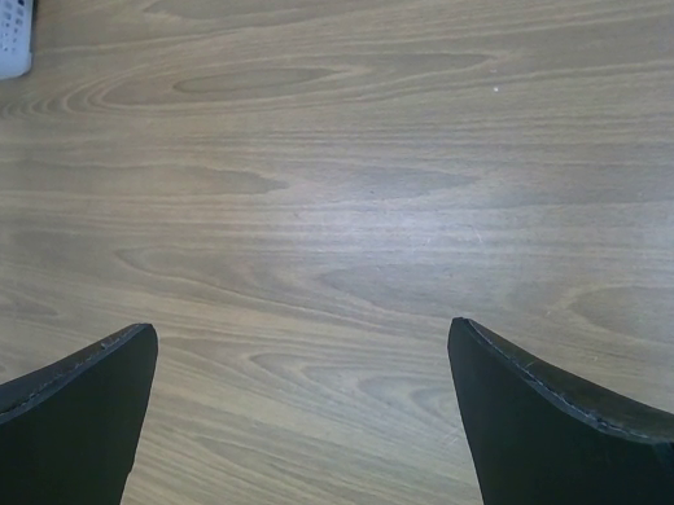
The range from the camera to the spot at x=170, y=181 is four hundred twenty-seven millimetres.
From the lens, the spot at x=271, y=126 is about three hundred seventy-nine millimetres away.
From the lens, the spot at x=12, y=425 is about seventy-eight millimetres away.
The depth of the spot at x=12, y=306 is five hundred thirty-four millimetres.
